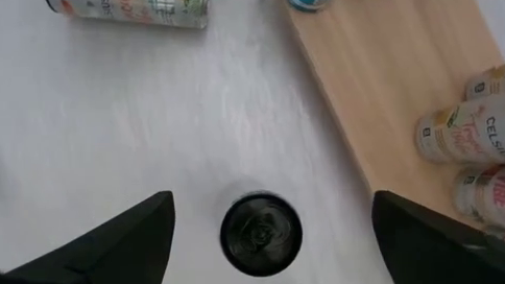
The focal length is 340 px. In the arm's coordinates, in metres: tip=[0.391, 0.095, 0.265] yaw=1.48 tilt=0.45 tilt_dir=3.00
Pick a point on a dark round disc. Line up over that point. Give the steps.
Dark round disc: pixel (261, 233)
Spot straight below the gripper: (254, 198)
Offset right in the image: about 0.005 m
Offset up in the image: about -0.023 m
Image right, in the arm's axes = (cos(yaw), sin(yaw)) = (cos(1.48), sin(1.48)) = (0.091, 0.996)
Image up, in the arm's axes = (-sin(yaw), cos(yaw)) = (-0.996, 0.091)
Move = offset right * image right + offset up * image up = 0.005 * (0.091, 0.996) + (-0.023) * (-0.996, 0.091) = (0.023, 0.003) m
Goal = tip + move = (0.391, 0.095) + (0.023, 0.003) = (0.414, 0.098) m
Length of the move = sqrt(0.023^2 + 0.003^2) = 0.023 m
Already lined up (within 0.02 m)? 0.023 >= 0.02, so no
